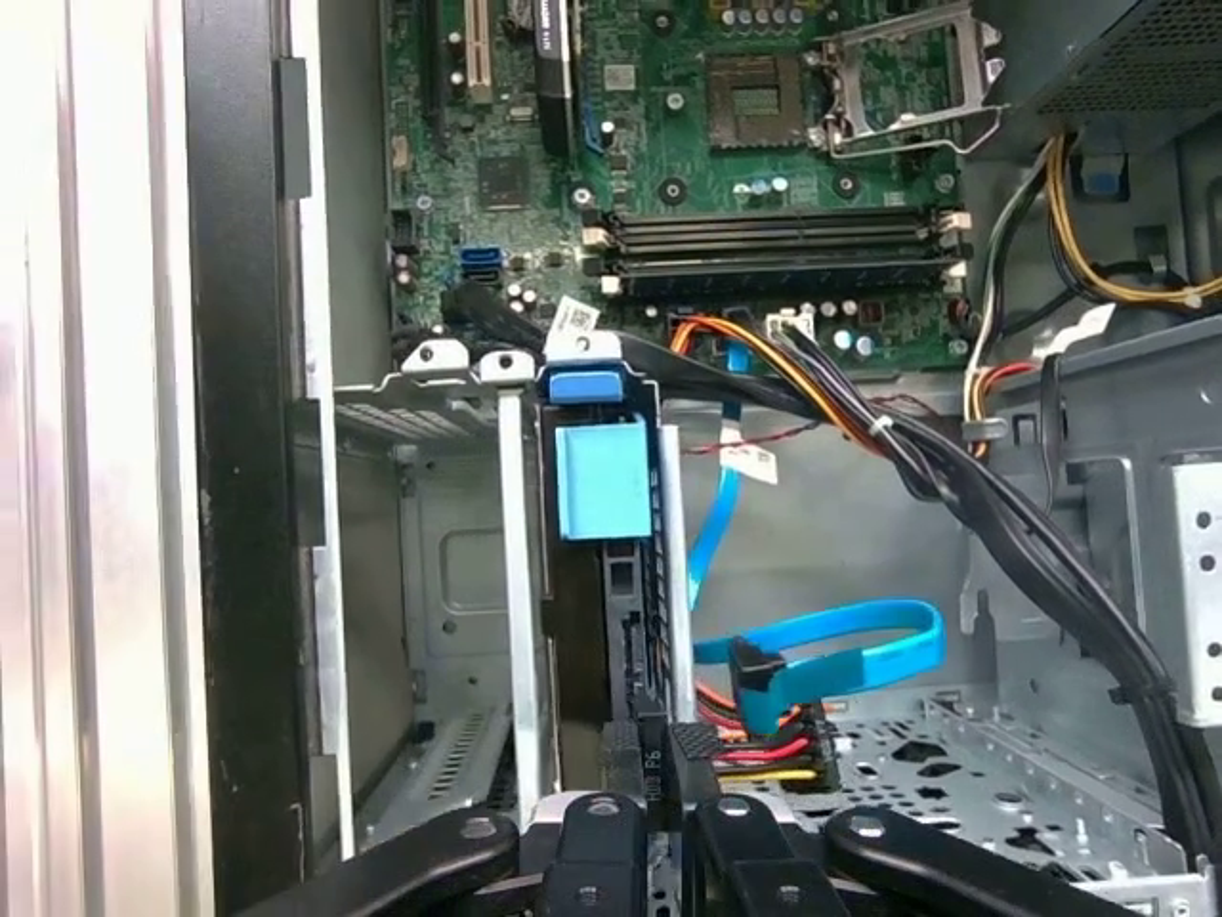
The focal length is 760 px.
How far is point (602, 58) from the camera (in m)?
0.324
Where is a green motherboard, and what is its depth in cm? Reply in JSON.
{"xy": [701, 96], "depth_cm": 32.4}
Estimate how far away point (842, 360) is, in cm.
32.0
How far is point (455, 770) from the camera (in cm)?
23.9
